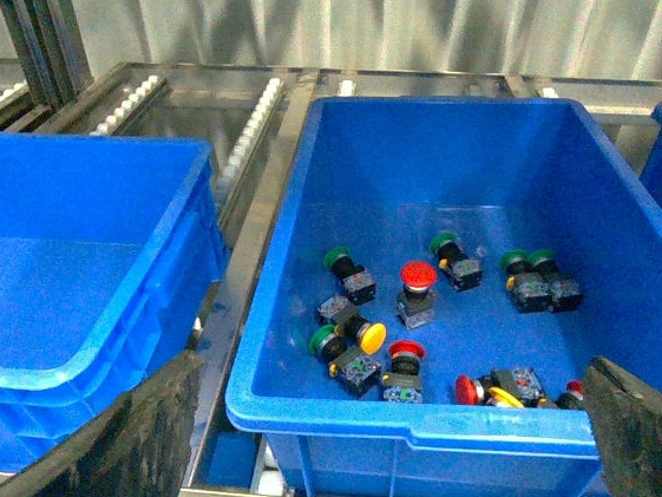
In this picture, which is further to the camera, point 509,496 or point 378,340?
point 378,340

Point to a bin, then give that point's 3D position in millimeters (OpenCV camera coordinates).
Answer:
[439, 417], at (65, 101, 276)

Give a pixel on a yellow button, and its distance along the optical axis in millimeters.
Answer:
(371, 337), 500 millimeters

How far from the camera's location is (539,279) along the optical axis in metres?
0.557

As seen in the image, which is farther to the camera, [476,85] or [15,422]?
[476,85]

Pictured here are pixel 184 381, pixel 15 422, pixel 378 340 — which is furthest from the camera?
pixel 378 340

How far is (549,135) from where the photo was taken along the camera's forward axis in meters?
0.642

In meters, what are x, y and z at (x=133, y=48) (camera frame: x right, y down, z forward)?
(-0.458, -0.464, 1.118)

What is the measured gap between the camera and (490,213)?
0.713 metres

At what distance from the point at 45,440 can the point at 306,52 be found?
37.24 inches

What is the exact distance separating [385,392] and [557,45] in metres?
0.912

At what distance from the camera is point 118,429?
7.4 centimetres

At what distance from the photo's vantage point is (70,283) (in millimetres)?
600

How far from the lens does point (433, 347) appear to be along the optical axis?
1.701 feet

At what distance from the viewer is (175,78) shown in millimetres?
1094

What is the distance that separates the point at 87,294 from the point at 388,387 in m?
0.385

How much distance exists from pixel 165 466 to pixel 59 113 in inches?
41.24

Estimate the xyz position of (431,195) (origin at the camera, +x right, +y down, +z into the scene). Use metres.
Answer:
(0.154, -0.081, 0.724)

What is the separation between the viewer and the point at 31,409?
0.316 m
